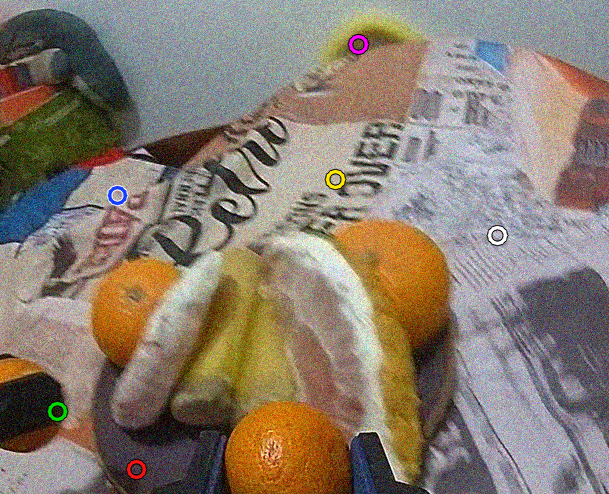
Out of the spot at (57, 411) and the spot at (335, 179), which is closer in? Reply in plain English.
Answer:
The nearer one is the spot at (57, 411).
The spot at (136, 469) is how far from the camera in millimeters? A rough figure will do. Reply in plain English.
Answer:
200 mm or so.
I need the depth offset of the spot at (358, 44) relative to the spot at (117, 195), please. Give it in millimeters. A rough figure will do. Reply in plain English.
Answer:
Around 409 mm, I think.
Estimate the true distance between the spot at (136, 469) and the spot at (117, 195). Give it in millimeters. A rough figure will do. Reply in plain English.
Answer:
Around 839 mm.
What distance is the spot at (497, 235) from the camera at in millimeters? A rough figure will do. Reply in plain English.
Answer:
About 304 mm.
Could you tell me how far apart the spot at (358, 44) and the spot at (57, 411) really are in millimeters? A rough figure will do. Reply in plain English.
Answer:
roughly 1414 mm
